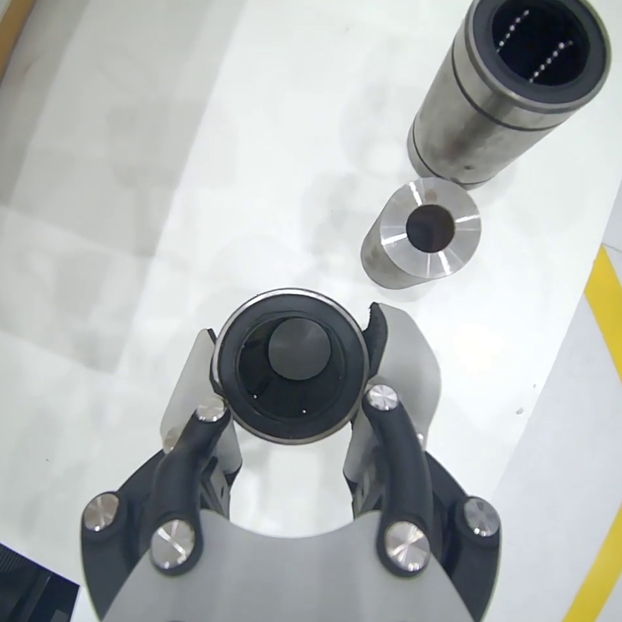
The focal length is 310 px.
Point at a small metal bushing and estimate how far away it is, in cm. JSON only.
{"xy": [422, 235], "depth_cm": 12.4}
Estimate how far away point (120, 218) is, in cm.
17.4
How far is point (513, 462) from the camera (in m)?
0.761
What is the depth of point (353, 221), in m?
0.165
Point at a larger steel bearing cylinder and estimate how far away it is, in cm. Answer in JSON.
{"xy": [509, 88], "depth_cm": 9.0}
